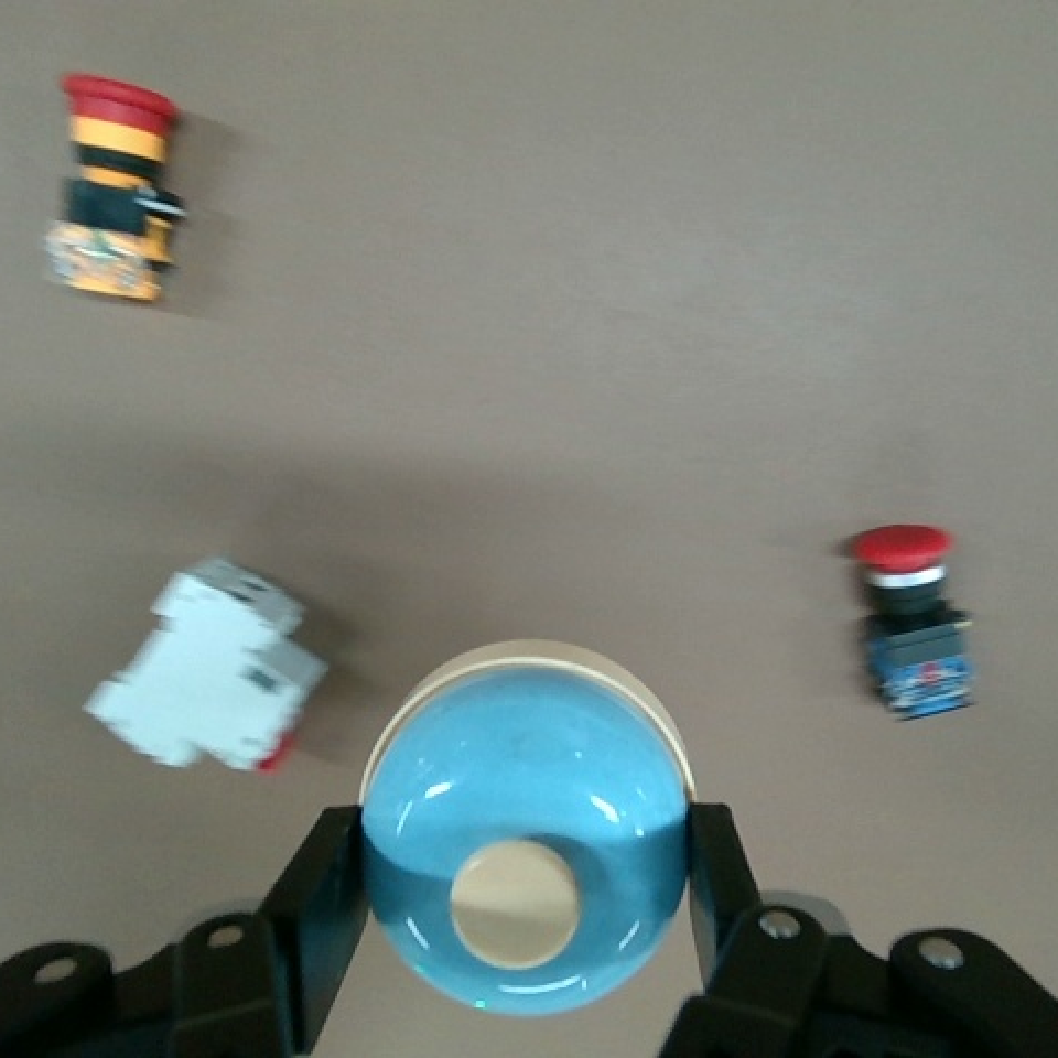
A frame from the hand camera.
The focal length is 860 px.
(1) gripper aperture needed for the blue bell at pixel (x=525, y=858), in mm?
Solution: My estimate is 54 millimetres.
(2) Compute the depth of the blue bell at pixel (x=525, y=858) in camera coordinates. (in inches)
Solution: 5.2 inches or so.
